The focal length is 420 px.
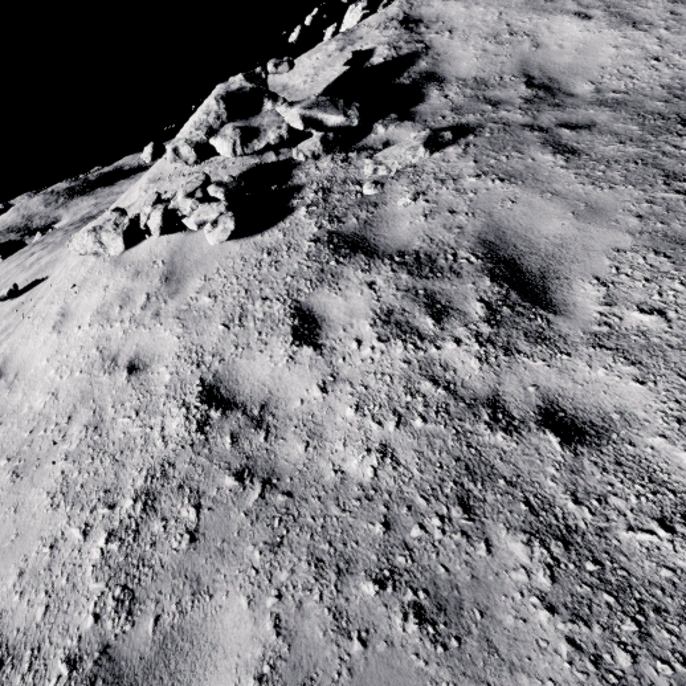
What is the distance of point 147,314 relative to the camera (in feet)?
16.8

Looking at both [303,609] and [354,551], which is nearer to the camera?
[303,609]

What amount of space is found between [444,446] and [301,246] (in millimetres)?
3019

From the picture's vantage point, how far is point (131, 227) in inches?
278

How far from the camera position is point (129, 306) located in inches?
214

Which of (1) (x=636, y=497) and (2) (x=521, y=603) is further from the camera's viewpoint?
(1) (x=636, y=497)

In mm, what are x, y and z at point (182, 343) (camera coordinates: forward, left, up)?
(4510, 1730, -7)

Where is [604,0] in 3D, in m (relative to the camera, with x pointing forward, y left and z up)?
(7.26, -4.36, 5.72)

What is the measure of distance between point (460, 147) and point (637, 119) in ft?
6.52

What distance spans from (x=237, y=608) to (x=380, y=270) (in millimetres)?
3090

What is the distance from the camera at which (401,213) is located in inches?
189

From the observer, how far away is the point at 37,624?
2.79m

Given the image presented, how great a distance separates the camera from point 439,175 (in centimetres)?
506

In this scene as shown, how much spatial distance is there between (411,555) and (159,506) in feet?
6.37

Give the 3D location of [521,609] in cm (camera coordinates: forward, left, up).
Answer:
(216, -90, -136)

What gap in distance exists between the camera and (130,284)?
5.81 meters

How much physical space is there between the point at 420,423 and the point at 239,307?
8.14 ft

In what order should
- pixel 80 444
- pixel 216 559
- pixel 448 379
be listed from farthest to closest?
pixel 80 444 > pixel 448 379 > pixel 216 559

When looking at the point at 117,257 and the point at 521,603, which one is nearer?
the point at 521,603

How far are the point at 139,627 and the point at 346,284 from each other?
10.5ft

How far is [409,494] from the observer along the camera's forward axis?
2.77m

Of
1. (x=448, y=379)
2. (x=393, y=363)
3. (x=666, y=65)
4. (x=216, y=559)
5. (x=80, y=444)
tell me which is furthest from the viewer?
(x=666, y=65)

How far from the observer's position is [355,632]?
225 centimetres
